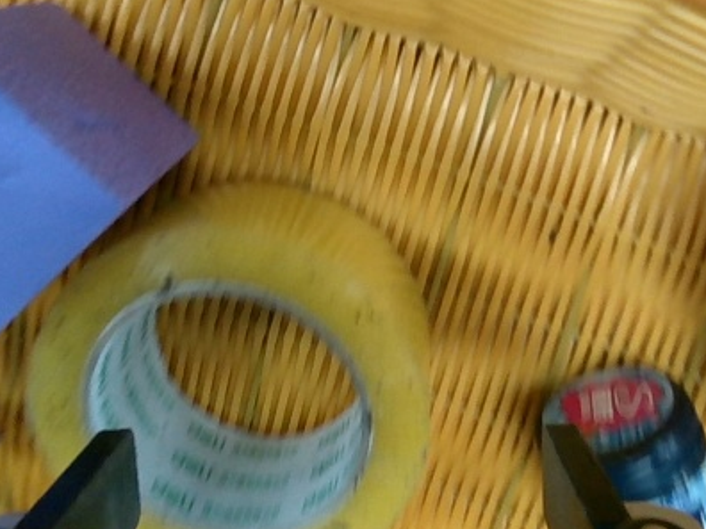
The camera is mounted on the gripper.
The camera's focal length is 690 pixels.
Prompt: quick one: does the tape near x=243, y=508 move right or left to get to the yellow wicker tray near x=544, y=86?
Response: Right.

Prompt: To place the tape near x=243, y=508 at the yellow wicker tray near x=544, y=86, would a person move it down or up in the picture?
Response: Up.

